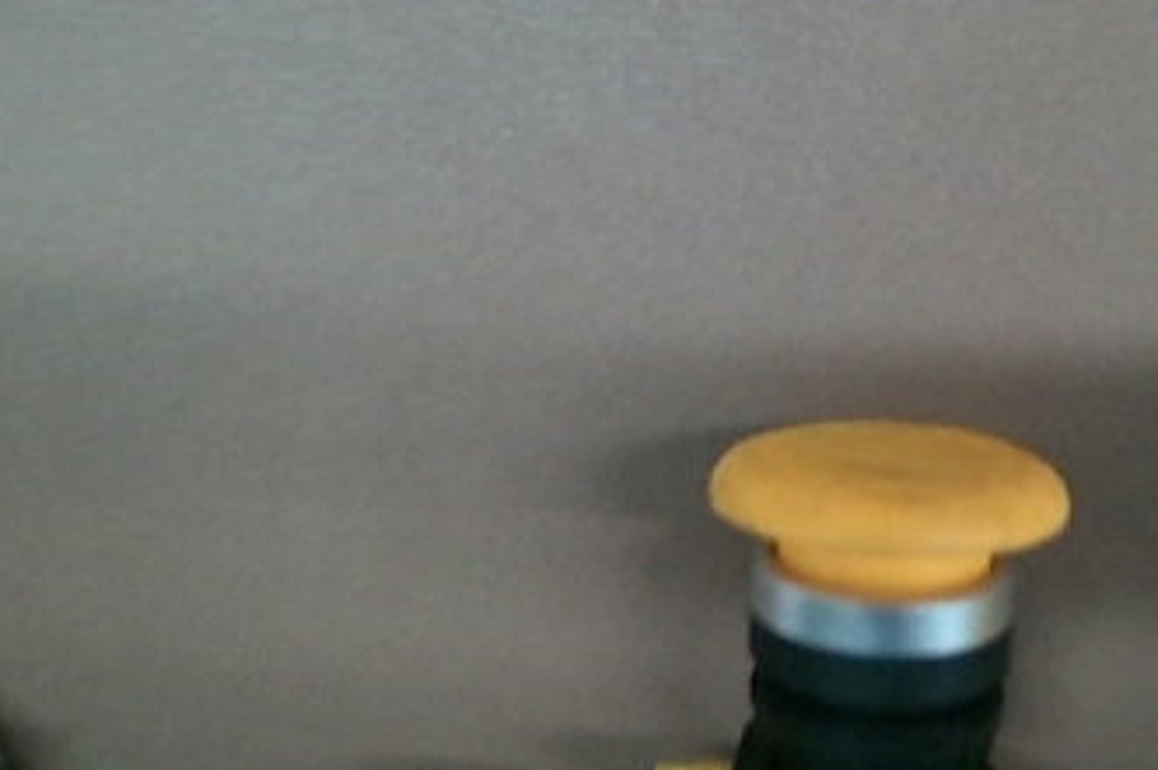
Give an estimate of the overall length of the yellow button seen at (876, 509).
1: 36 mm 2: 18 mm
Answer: 1
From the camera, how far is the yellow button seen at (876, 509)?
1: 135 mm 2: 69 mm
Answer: 1
